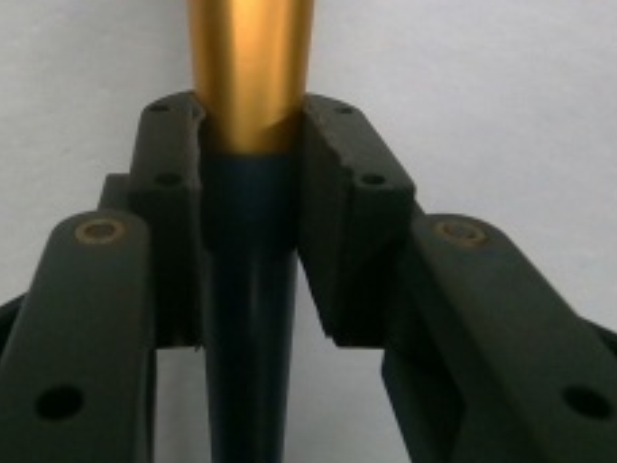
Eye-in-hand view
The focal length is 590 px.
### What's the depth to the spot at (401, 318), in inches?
3.4 inches, roughly.

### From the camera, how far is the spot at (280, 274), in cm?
Around 10.8 centimetres.

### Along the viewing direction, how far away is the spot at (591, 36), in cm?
Close to 15.3 centimetres.

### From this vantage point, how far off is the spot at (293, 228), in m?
Maybe 0.108 metres.

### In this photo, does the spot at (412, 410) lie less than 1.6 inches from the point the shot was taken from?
no

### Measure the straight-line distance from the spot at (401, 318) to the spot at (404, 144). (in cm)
roughly 6.4 centimetres

